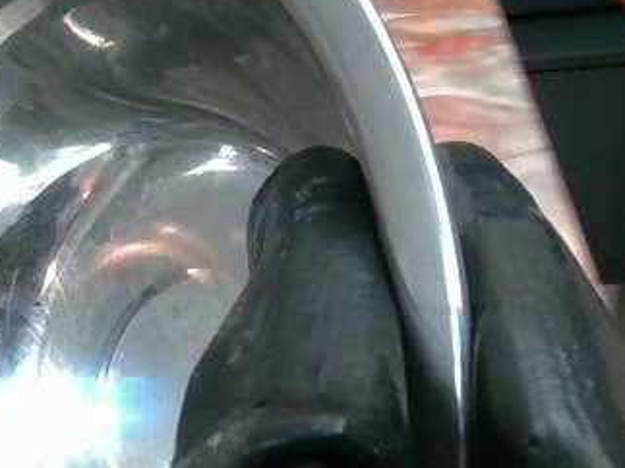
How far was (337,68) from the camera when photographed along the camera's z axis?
0.234ft

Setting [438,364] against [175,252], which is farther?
[175,252]

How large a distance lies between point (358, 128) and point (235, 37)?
5.0 centimetres

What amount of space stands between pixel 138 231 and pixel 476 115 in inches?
11.21

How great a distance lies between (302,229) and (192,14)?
0.060m

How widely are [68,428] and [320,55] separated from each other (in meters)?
0.099

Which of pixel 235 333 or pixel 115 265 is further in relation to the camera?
pixel 115 265

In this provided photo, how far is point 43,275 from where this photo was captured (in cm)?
15.0

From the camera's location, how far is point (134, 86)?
5.38 inches

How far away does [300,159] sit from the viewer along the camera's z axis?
79 millimetres

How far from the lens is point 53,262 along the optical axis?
0.491ft

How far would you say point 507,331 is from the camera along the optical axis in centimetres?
5.9

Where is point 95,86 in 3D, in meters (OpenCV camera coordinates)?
(-0.038, -0.026, 0.140)

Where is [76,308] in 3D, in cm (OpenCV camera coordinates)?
(-4.4, 1.4, 14.7)

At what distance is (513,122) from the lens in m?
0.379

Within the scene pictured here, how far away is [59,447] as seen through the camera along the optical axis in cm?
14.4

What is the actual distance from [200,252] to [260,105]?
29 millimetres

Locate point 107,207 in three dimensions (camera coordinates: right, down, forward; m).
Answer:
(-0.038, -0.005, 0.145)

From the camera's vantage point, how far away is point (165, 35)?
12.5 cm

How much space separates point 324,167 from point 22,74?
8.8 centimetres
